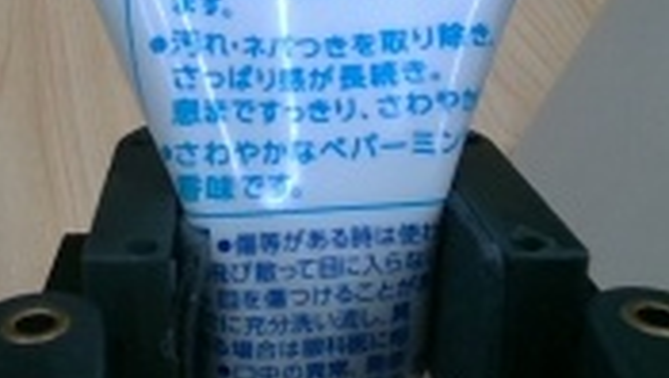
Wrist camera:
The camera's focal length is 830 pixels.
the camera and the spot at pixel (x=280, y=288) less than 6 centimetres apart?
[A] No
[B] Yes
[A]
